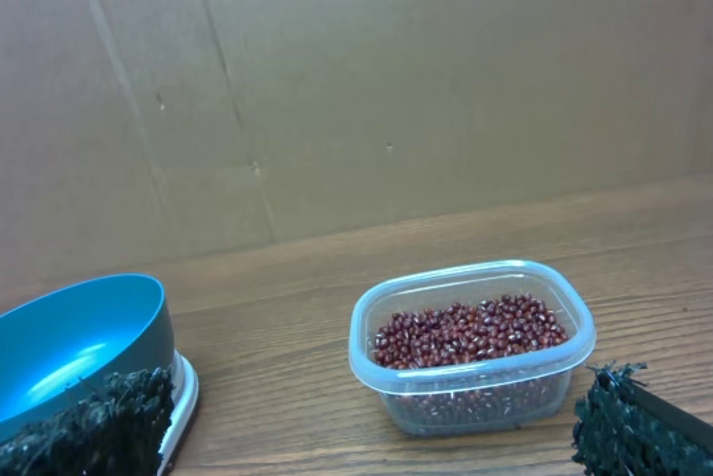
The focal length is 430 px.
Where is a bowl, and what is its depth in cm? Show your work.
Position in the image: (486, 396)
Edges: (351, 362), (594, 334)
Span in the image = sqrt((594 - 351)^2 + (362 - 334)^2) = 245 px
Real span ≈ 15.1 cm
Depth = focal length * real span / span in the image = 430 * 15.1 / 245 = 26.5 cm
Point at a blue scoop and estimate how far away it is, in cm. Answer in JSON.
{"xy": [87, 332], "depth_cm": 38.3}
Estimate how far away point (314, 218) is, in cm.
64.5
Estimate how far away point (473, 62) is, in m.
0.557
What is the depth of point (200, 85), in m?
0.564
